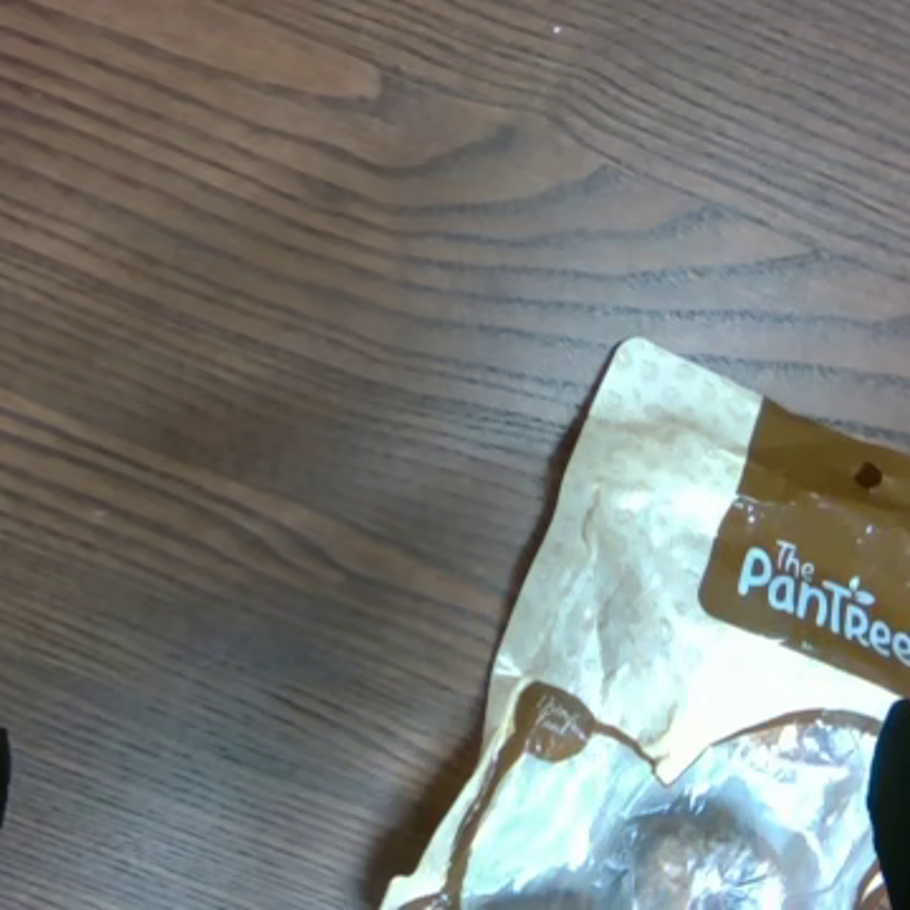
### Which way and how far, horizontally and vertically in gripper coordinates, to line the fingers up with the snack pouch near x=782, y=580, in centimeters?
right by 9.4 centimeters / down by 5.2 centimeters

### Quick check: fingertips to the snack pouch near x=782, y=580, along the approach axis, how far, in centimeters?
10.9 centimeters

